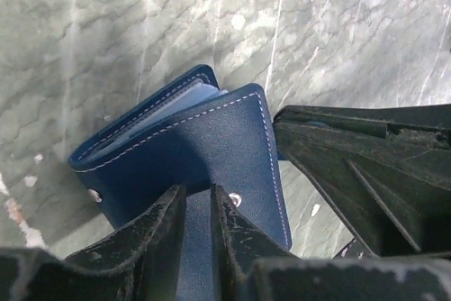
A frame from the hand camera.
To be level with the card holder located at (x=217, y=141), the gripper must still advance 13 mm.
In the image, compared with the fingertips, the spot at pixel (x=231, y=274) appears lower.
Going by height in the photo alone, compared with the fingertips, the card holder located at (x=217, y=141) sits higher.
